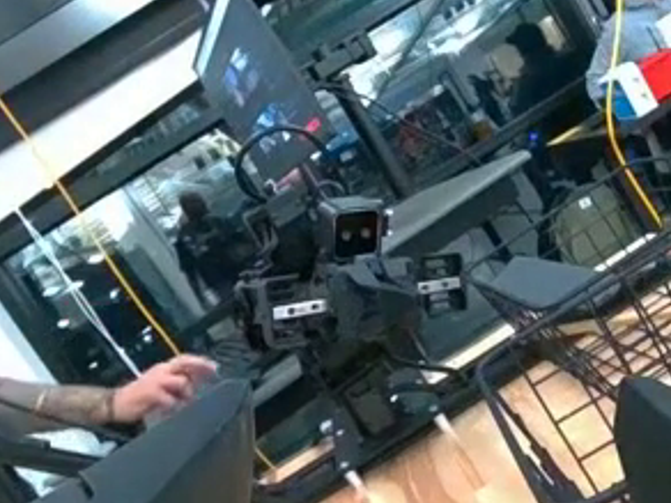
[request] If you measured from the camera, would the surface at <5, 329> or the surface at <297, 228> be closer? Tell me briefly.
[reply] The nearer one is the surface at <297, 228>.
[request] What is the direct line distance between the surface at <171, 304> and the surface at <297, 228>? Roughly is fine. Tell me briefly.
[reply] I'd say 10 feet.
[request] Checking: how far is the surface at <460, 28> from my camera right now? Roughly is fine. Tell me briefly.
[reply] It's 12 feet away.
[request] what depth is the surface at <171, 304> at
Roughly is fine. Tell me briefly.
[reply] Its depth is about 12 feet.
